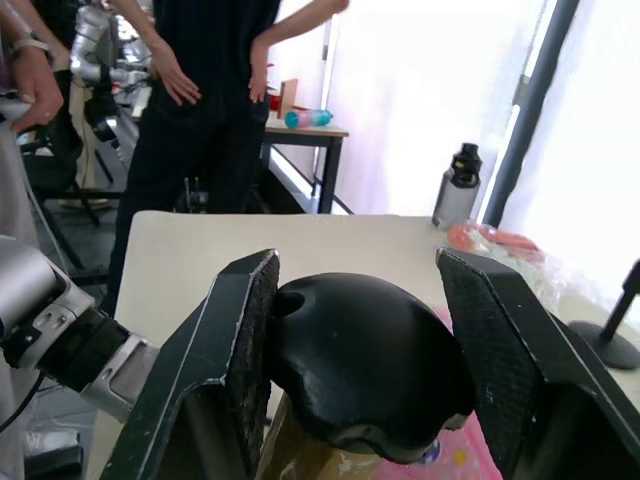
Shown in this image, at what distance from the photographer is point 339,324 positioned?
77 mm

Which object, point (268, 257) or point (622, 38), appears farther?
point (622, 38)

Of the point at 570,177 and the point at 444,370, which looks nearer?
the point at 444,370

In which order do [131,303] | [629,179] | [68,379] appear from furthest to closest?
[629,179], [131,303], [68,379]

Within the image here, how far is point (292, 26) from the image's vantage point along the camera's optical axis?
3.771ft

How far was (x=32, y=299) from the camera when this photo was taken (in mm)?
298

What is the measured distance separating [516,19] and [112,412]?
1211mm

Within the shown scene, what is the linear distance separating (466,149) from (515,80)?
0.32 meters

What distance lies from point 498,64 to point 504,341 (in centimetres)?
121.5

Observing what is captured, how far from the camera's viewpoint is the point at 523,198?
1.00m

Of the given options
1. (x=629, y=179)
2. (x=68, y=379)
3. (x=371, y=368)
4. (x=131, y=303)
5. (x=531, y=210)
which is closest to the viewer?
(x=371, y=368)

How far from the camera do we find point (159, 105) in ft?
4.08

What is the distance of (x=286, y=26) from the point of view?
1.16 metres

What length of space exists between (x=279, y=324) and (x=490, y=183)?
1.12 meters

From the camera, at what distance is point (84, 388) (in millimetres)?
302

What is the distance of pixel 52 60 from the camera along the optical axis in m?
0.79

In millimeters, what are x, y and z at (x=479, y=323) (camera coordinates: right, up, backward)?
(31, -17, -76)

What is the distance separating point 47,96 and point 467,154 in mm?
874

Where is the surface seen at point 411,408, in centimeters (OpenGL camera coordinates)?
(1.6, -2.9, -6.6)

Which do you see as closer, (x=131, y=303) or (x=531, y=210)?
(x=131, y=303)

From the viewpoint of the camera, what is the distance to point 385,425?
6.4 centimetres

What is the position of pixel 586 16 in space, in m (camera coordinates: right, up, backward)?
(0.594, 0.485, -0.857)

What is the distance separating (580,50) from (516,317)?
1.06m
